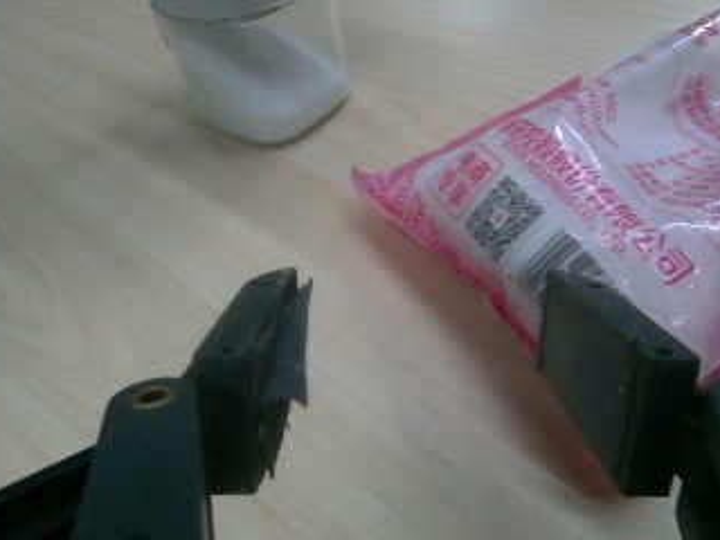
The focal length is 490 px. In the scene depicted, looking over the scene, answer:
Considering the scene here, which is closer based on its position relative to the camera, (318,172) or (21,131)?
(318,172)

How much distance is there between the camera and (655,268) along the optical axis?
12.0cm

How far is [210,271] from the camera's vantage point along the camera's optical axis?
0.696 ft

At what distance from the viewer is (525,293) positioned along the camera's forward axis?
13.8 cm

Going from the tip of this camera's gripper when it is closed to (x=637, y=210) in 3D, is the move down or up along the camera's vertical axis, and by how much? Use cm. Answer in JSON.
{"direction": "up", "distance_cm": 2.2}

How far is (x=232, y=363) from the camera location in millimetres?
69

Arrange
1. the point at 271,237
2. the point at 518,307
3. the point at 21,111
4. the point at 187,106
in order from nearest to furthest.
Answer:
the point at 518,307 < the point at 271,237 < the point at 187,106 < the point at 21,111

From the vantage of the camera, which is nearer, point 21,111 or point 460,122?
point 460,122

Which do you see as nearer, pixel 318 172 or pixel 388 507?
pixel 388 507

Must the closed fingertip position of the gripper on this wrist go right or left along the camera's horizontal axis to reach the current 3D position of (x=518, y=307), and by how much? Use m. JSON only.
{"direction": "right", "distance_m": 0.034}

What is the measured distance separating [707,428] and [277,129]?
22.9 centimetres

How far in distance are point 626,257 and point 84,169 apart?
27.4 cm

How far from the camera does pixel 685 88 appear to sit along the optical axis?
15.7 centimetres

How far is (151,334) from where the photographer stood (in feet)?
0.641

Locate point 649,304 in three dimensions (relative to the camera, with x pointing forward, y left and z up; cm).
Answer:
(12.0, -7.3, -0.9)

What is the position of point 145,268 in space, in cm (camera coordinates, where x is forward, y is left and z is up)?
(21.9, 9.5, 0.1)

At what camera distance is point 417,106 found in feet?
0.880

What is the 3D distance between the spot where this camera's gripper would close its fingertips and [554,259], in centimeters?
4.7

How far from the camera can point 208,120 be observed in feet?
0.894

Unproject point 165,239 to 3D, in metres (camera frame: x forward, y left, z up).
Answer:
(0.229, 0.090, 0.014)

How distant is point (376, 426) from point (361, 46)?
0.255 m

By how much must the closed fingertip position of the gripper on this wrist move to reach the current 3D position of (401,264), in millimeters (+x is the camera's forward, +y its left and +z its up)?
(87, -5, 9)

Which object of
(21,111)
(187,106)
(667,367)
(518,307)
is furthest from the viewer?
(21,111)

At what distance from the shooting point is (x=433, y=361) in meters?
0.170

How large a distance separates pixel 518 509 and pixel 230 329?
0.107m

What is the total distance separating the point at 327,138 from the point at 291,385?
0.653 feet
